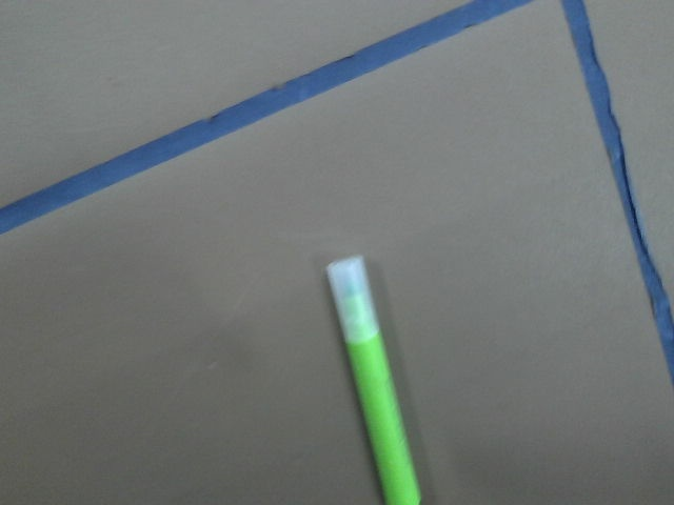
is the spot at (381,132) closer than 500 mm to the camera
yes
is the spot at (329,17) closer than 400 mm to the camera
yes
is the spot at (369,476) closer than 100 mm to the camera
no
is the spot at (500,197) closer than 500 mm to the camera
yes
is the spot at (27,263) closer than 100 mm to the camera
no
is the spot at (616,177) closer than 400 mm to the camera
yes
